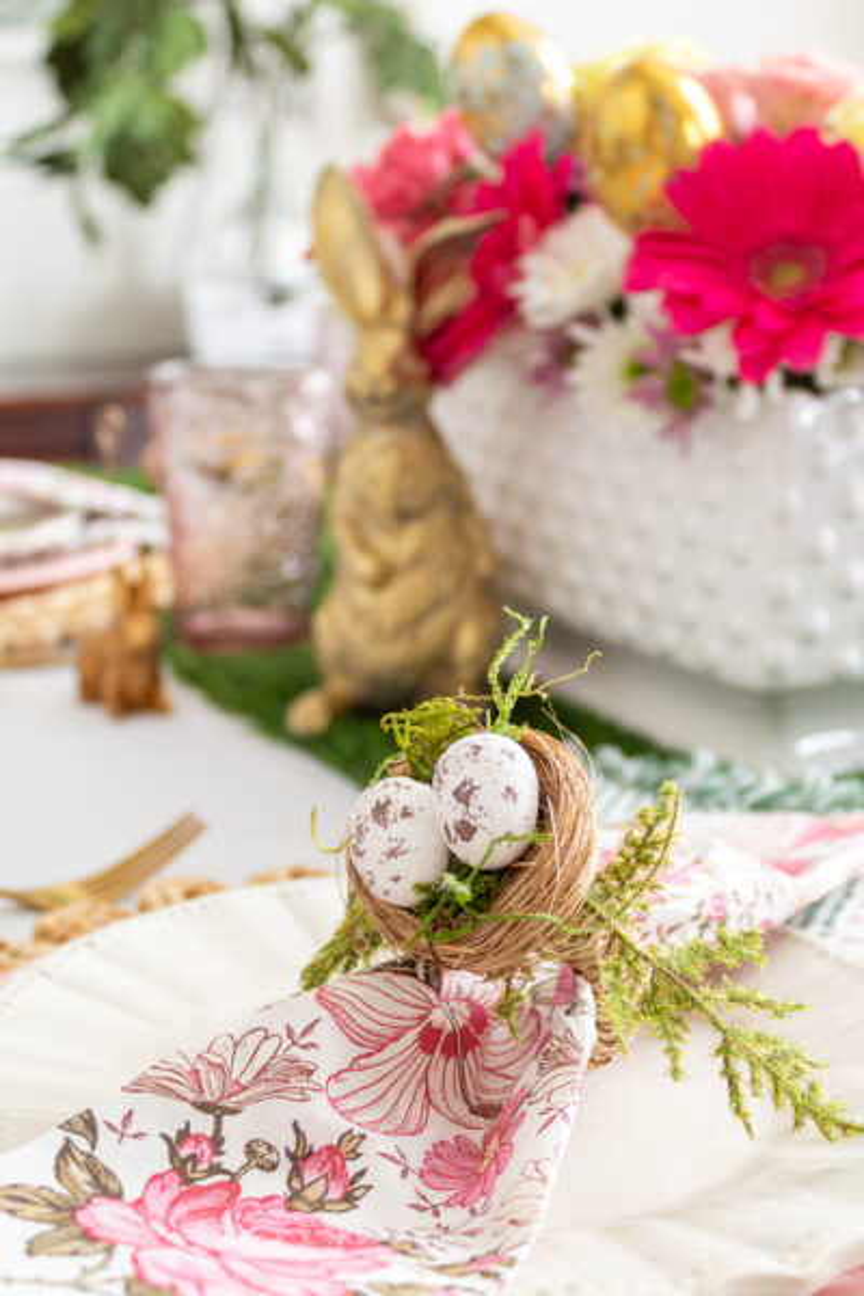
[INFO] distance from camera to the gold bunny figurine @ 398,484: 0.824 metres
[INFO] est. distance pixel 841,359 to pixel 819,266: 0.042 metres
[INFO] viewer distance to the decorative yellow egg @ 644,139: 0.746 metres
[INFO] measured depth of the speckled egg @ 487,798: 0.473 metres
[INFO] Distance (the twine nest @ 525,891, the speckled egg @ 487,798): 0.024 metres
[INFO] depth to the twine nest: 0.482 metres
[INFO] pixel 487,441 z distance from camera: 0.905 metres
[INFO] camera depth of pixel 819,266: 0.708 metres
